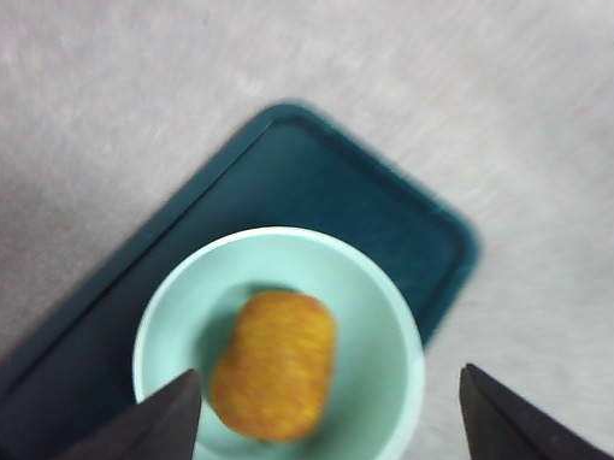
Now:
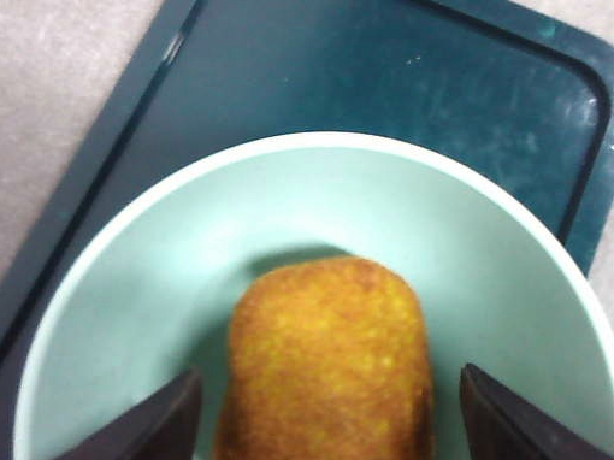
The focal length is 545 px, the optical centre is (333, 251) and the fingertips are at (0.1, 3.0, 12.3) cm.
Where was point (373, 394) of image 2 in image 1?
[304, 357]
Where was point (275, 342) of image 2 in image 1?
[262, 322]
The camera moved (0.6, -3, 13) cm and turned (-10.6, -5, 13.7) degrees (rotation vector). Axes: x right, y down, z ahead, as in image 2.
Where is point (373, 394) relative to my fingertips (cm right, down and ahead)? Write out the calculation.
Match in image 1: (304, 357)
Lens distortion: small
With the camera's turn undone = (304, 357) rotated by (10.6, 5, -13.7) degrees = (365, 254)
Disparity in y = 254 − 394 = -140 px
Pixels from centre = 254 − 251 = 3 px
Depth = (focal length × move down − pixels from centre × move ahead) / disparity = (545 × (-3) − 3 × 13) / (-140) = (-1635 − 39) / (-140) = -1674 / (-140) = 12.0 cm
Right of the camera = (x − centre x) × depth / focal length = (373 − 333) × 12.0 / 545 = 0.9 cm
Down from the camera = (y − centre y) × depth / focal length = (394 − 251) × 12.0 / 545 = 3.1 cm
From the fingertips = (right, down, depth) − fingertips = (0.9, 3.1, 12.0) − (0.1, 3.0, 12.3) = (0.8, 0.1, -0.3) cm
Between the fingers? yes
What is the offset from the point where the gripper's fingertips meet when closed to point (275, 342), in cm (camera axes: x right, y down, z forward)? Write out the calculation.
Match in image 1: (262, 322)
Lens distortion: small
With the camera's turn undone = (262, 322) rotated by (10.6, 5, -13.7) degrees = (317, 230)
Disparity in y = 230 − 342 = -112 px
Pixels from centre = 230 − 251 = -21 px
Depth = (focal length × move down − pixels from centre × move ahead) / disparity = (545 × (-3) − (-21) × 13) / (-112) = (-1635 − (-273)) / (-112) = -1362 / (-112) = 12.2 cm
Right of the camera = (x − centre x) × depth / focal length = (275 − 333) × 12.2 / 545 = -1.3 cm
Down from the camera = (y − centre y) × depth / focal length = (342 − 251) × 12.2 / 545 = 2.0 cm
From the fingertips = (right, down, depth) − fingertips = (-1.3, 2.0, 12.2) − (0.1, 3.0, 12.3) = (-1.4, -1.0, -0.1) cm
Between the fingers? yes
